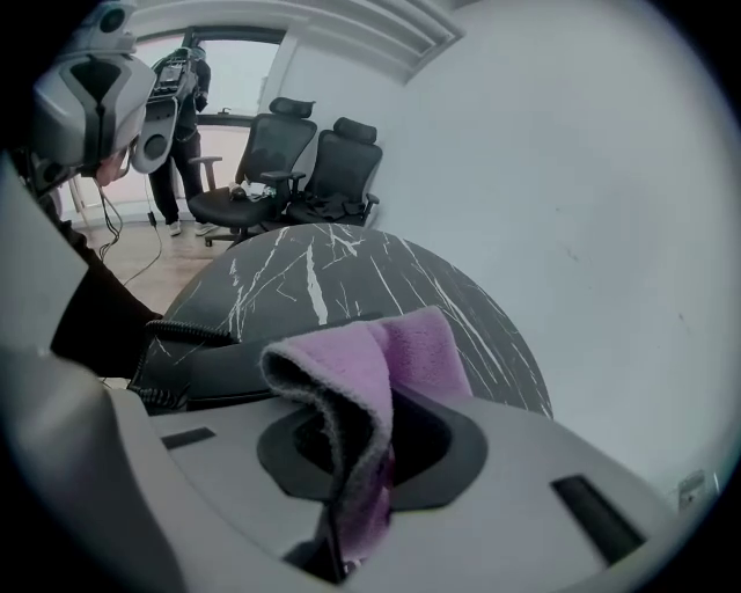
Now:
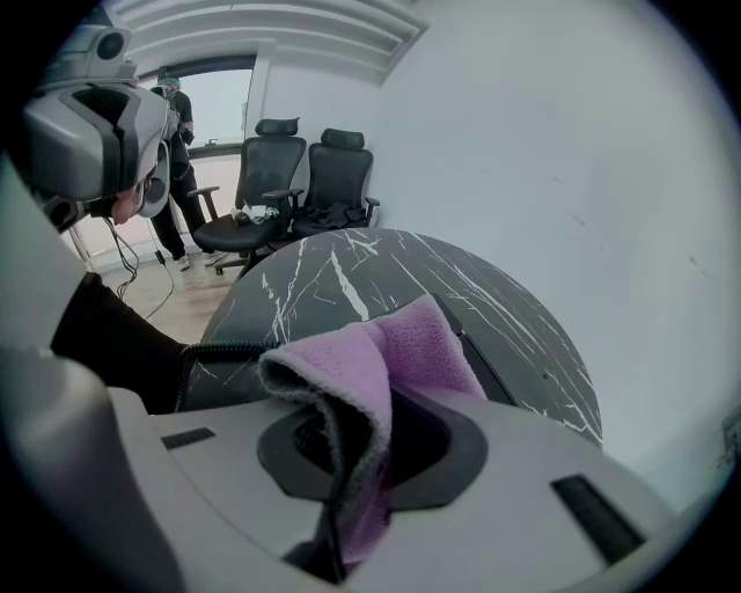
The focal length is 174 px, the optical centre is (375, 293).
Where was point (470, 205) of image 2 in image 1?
[466, 220]
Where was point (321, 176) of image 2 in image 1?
[326, 164]
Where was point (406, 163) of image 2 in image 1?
[413, 167]
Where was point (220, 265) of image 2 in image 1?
[210, 237]
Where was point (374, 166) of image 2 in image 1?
[381, 163]
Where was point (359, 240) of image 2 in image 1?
[342, 237]
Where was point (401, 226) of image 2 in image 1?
[391, 229]
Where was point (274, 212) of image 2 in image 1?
[272, 192]
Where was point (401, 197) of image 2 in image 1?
[401, 199]
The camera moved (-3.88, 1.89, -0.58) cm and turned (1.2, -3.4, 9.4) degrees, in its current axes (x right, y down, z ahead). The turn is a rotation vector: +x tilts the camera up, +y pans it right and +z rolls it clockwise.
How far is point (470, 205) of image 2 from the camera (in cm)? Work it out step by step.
In image 1: (466, 220)
Lens distortion: too large to triangulate
Depth ≈ 64.4 cm
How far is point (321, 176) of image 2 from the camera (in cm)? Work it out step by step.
In image 1: (326, 164)
Lens distortion: too large to triangulate
Depth ≈ 118.3 cm
